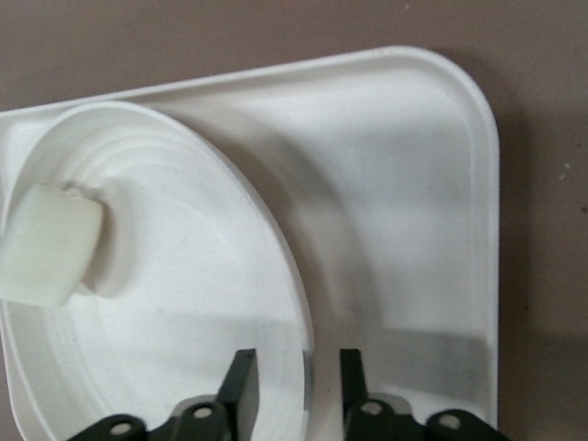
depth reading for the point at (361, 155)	16.4 centimetres.
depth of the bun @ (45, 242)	21.6 centimetres.
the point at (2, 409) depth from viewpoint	35.4 centimetres.
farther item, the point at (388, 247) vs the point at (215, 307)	The point at (215, 307).
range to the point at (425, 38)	14.7 centimetres.
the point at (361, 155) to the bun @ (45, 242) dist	15.3 centimetres.
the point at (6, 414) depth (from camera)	35.2 centimetres.
